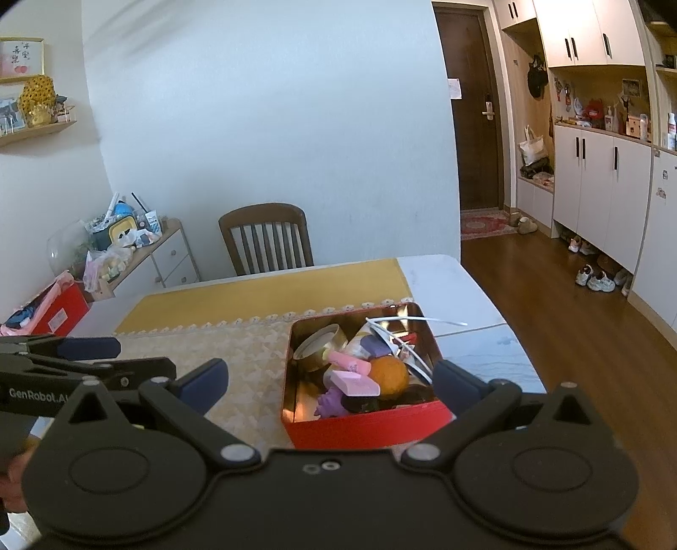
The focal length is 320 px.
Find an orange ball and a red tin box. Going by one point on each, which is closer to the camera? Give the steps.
Orange ball: at (389, 377), depth ≈ 33.8 cm
Red tin box: at (359, 427), depth ≈ 29.0 cm
Depths: 29.0 < 33.8
Closer: red tin box
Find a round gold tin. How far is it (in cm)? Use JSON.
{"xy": [319, 345], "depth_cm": 40.7}
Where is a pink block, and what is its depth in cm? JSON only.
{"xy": [355, 385], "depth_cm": 32.2}
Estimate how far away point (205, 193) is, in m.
1.28
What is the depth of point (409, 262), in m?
0.67
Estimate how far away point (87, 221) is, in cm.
103.5
